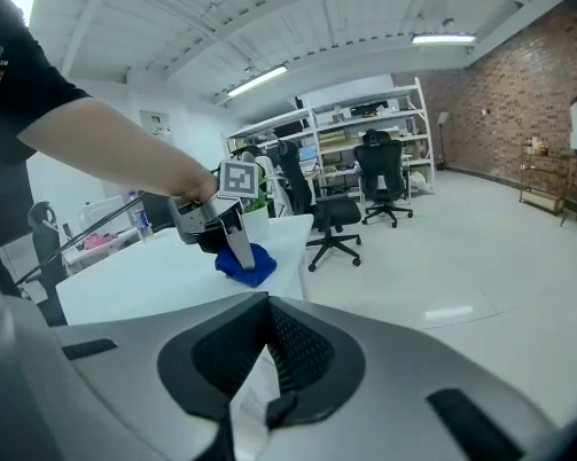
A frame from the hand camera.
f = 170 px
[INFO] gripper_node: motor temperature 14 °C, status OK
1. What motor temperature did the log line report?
14 °C
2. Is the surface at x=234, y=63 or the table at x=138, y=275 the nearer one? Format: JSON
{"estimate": "table at x=138, y=275"}
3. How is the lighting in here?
The room is brightly lit, with long ceiling lights reflecting off the shiny floor.
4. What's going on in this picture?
In an office-like room, a person's arm holds a gripper pressing a crumpled blue cloth on a white table, with office chairs and shelves behind.
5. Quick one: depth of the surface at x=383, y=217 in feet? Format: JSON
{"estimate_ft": 7.1}
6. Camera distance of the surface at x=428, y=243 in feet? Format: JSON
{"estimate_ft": 4.7}
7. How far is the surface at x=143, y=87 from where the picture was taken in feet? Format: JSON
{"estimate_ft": 4.7}
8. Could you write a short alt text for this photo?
A hand-held gripper holds a blue cloth on a white table in a bright office.
